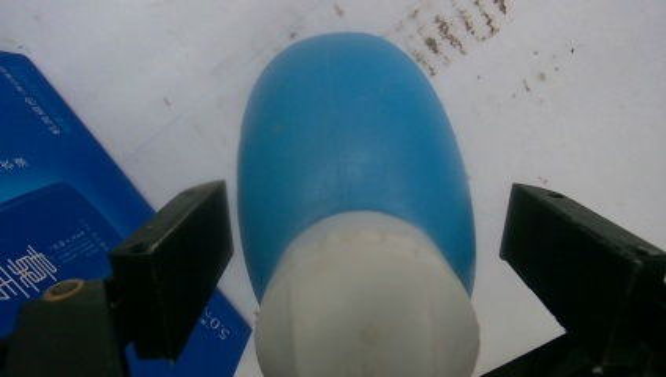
Measured in 3D, the distance from the white cap at (365, 307) to point (123, 289) is 53 millimeters.
The white cap at (365, 307) and point (21, 156) differ in depth, and the closer of them is the white cap at (365, 307).
Ranking point (123, 289) and point (479, 110) by depth, the farther comes out as point (479, 110).
